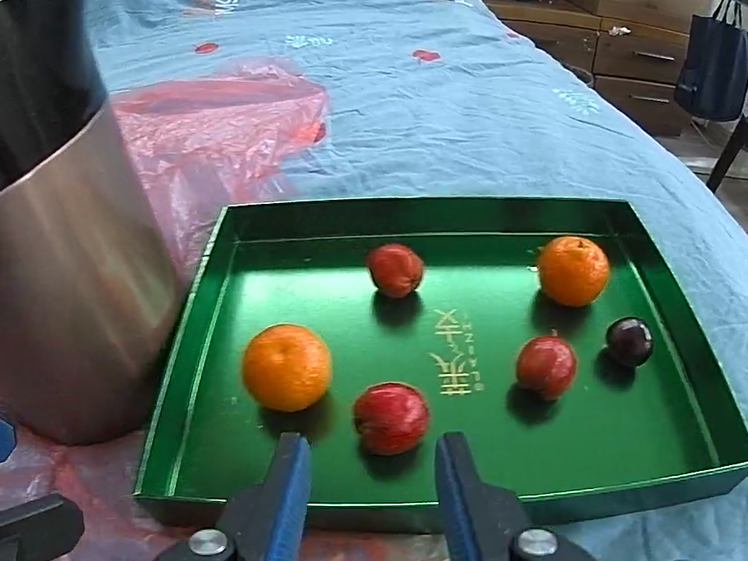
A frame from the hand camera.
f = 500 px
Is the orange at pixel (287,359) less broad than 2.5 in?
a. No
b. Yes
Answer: b. Yes
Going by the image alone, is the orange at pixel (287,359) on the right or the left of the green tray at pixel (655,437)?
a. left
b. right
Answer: a. left
